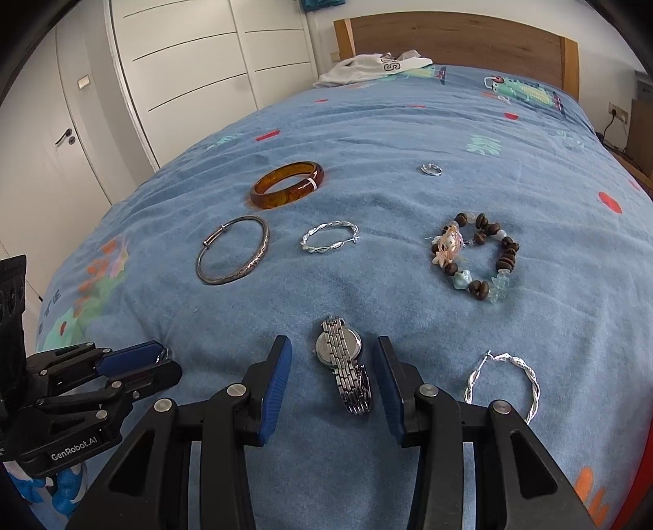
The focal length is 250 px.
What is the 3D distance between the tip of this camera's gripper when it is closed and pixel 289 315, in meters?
0.030

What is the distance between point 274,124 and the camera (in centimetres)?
46.3

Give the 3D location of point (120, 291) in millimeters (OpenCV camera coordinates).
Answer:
(-218, 14, 190)

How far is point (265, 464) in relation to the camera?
83 mm

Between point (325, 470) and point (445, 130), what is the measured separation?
408 mm

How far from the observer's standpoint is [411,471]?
2.82 inches

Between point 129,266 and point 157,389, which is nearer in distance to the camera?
point 157,389

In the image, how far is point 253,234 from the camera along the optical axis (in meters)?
0.194

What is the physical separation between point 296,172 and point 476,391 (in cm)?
24.8

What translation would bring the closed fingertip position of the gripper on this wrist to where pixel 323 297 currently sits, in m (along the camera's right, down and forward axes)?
(-0.006, -0.026, 0.007)

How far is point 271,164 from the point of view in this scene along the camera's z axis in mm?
282

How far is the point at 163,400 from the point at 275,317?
7.8cm

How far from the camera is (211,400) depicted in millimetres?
68

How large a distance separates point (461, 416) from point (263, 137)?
0.462m

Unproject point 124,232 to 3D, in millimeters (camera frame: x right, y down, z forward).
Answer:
(-320, -70, 284)

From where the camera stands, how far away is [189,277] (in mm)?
178

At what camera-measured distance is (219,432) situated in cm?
5.5

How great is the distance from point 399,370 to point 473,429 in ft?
0.117

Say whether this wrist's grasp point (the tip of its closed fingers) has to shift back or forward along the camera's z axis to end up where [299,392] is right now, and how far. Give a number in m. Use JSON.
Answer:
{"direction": "back", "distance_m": 0.025}

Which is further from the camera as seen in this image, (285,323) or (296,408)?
(285,323)

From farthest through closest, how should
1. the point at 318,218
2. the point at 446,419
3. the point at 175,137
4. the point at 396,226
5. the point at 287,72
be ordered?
the point at 287,72 > the point at 175,137 > the point at 318,218 > the point at 396,226 > the point at 446,419

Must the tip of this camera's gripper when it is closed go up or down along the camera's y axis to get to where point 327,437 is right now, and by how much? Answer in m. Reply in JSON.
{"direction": "down", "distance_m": 0.029}

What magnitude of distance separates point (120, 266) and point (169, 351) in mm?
180

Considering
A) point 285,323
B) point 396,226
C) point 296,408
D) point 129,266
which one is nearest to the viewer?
point 296,408

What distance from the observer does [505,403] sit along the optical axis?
6.3 cm

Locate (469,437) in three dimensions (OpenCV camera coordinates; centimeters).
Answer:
(4.5, 5.3, 6.1)

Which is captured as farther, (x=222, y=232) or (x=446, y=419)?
(x=222, y=232)
